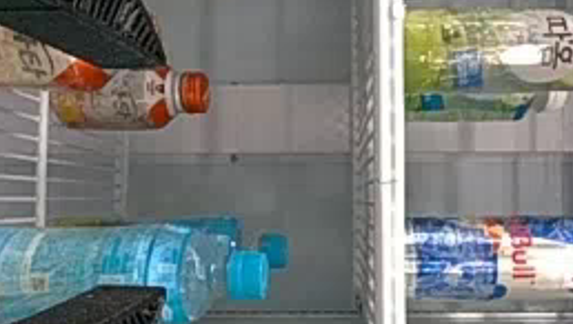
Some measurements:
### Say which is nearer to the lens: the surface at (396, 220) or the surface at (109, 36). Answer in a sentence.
That would be the surface at (109, 36).

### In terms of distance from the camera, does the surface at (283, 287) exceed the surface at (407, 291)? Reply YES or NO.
YES.

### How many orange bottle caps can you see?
There is one orange bottle cap in view.

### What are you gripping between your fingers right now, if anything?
Nothing, the gripper is open

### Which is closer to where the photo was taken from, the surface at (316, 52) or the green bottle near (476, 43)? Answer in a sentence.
Pretty sure it's the green bottle near (476, 43).

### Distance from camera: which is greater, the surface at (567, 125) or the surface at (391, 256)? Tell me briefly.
The surface at (567, 125), by depth.

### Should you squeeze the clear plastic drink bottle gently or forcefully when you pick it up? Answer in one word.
Gently

